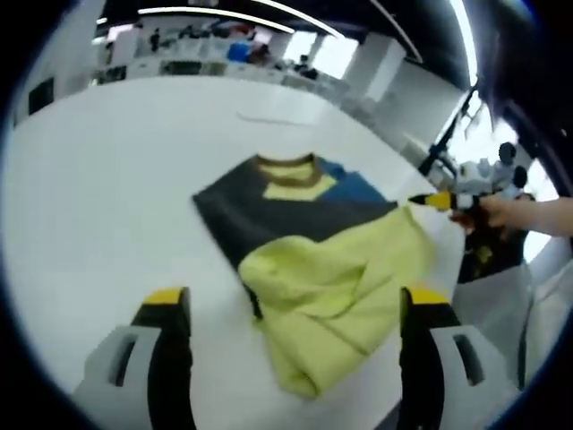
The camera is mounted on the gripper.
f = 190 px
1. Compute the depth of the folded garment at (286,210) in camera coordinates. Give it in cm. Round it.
24 cm.
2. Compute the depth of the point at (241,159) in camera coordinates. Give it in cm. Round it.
29 cm.
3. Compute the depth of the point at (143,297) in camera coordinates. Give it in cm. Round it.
11 cm.
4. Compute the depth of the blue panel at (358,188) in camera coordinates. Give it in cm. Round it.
34 cm.
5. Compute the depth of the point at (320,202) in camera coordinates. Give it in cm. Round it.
27 cm.
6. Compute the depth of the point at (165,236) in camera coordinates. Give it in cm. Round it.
16 cm.
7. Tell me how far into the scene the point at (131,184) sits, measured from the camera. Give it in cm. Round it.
17 cm.
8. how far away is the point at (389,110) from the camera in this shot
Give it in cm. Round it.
373 cm.
